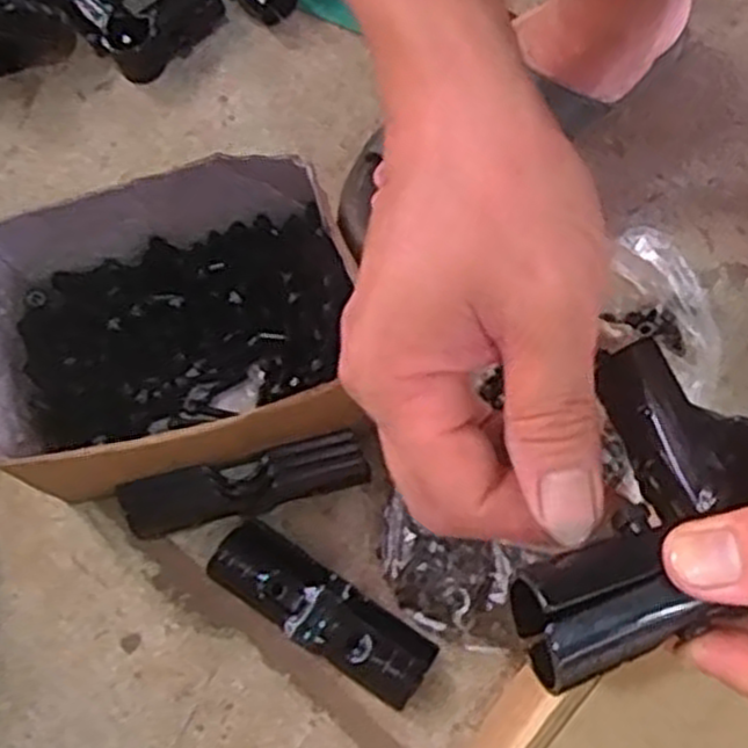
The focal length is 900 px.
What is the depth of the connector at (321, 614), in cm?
48.3
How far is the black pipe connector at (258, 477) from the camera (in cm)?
50.3
